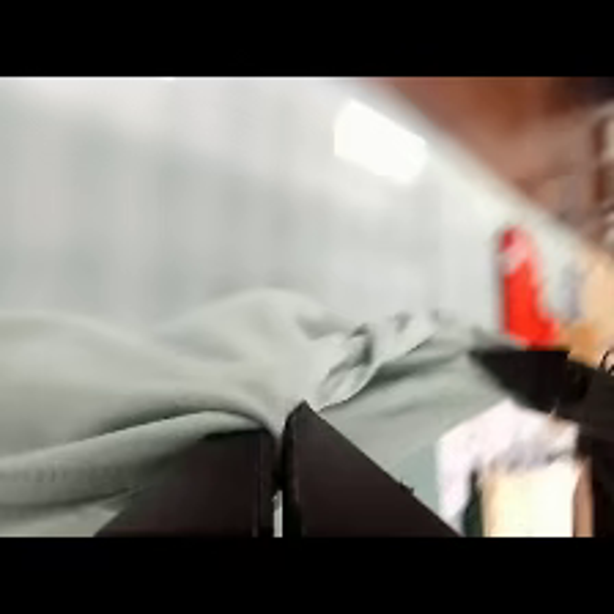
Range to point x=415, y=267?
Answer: 0.869 meters
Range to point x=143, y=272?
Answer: 0.490 meters
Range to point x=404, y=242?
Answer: 0.847 meters
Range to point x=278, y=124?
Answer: 0.612 meters
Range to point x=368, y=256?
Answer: 0.773 meters
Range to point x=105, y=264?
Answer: 0.460 meters
